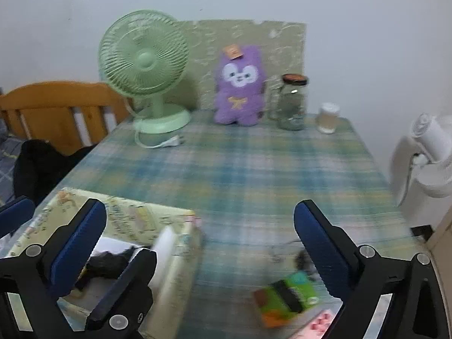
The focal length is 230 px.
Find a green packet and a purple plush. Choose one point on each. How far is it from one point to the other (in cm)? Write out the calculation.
Green packet: pixel (292, 295), depth: about 20.7 cm
Purple plush: pixel (239, 77), depth: about 59.7 cm
Gap in the image plane: about 33.9 cm
Depth gap = 59.7 - 20.7 = 39.0 cm
Total distance = sqrt(gap in the image plane^2 + depth gap^2) = sqrt(33.9^2 + 39.0^2) = 51.7 cm
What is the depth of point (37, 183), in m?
0.701
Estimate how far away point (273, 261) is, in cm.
27.6
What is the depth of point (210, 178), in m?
0.448
